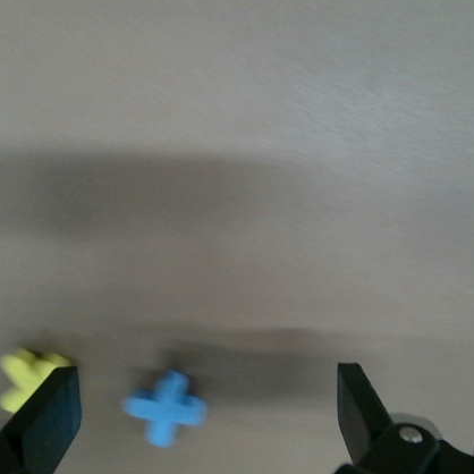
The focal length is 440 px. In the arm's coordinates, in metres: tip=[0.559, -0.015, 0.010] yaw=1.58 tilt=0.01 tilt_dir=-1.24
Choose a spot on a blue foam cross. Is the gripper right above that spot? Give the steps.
Blue foam cross: at (166, 408)
Going straight down, the gripper lands at: (211, 354)
Error right in the picture: about -0.018 m
Error up in the picture: about -0.020 m
Picture right, in the arm's axes = (cos(yaw), sin(yaw)) = (cos(1.58), sin(1.58)) = (-0.009, 1.000)
Picture up, in the arm's axes = (-sin(yaw), cos(yaw)) = (-1.000, -0.009)
Move = error right * picture right + error up * picture up = -0.018 * (-0.009, 1.000) + (-0.020) * (-1.000, -0.009) = (0.020, -0.018) m
New position = tip + move = (0.559, -0.015) + (0.020, -0.018) = (0.579, -0.033) m
Distance to move = sqrt(0.020^2 + (-0.018)^2) = 0.027 m
Lined up (within 0.02 m)? 0.027 >= 0.02, so no
